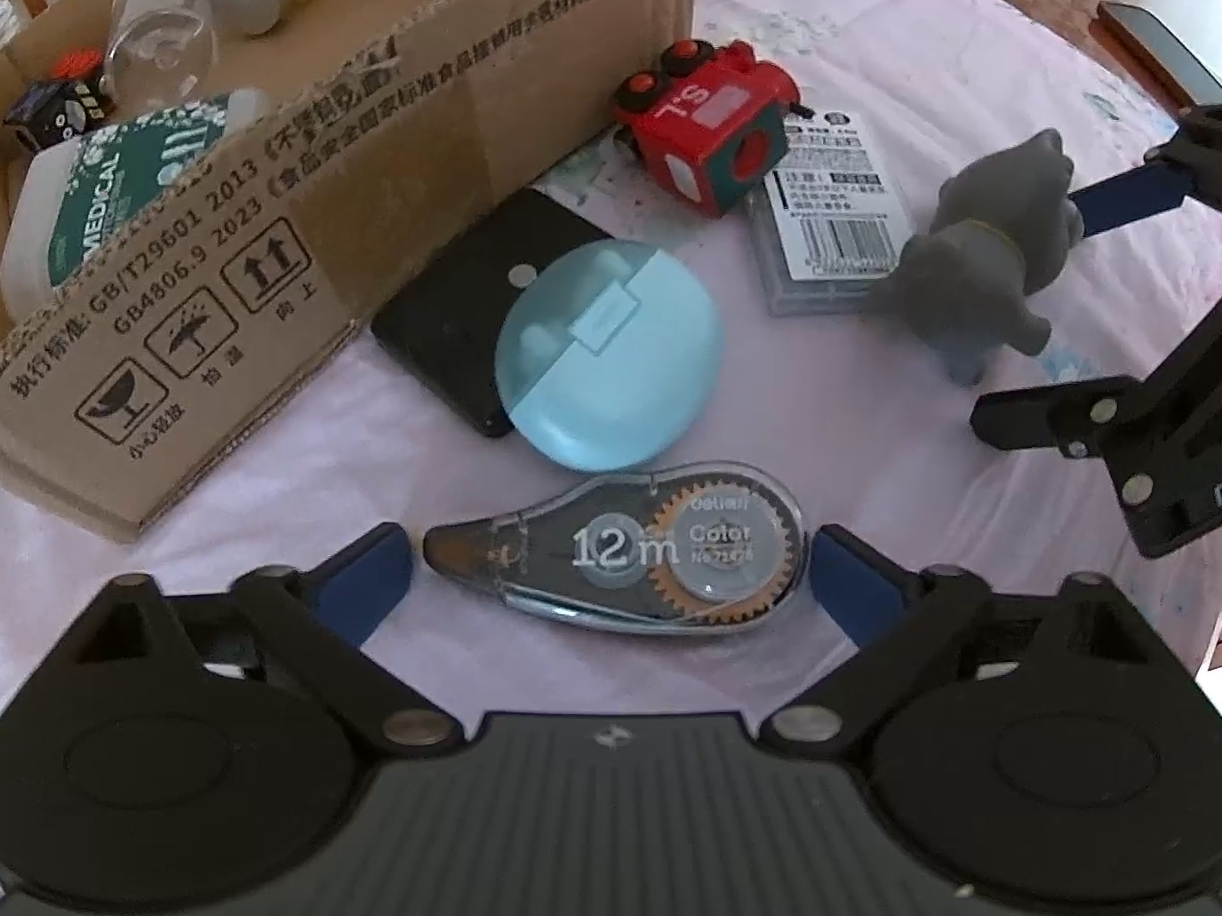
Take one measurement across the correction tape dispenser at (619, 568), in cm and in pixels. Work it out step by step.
Actual size: about 3.7 cm
Opposite edges: (607, 474), (628, 634)
Size in the image = sqrt((628 - 607)^2 + (634 - 474)^2) = 161 px
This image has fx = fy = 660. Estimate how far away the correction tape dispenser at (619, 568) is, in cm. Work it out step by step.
Depth = focal length * actual size / size in the image = 660 * 3.7 / 161 = 15.2 cm
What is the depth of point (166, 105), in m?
0.209
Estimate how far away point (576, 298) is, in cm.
15.1
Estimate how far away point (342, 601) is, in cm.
10.8
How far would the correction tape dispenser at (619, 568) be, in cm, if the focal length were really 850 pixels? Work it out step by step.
Depth = focal length * actual size / size in the image = 850 * 3.7 / 161 = 19.5 cm
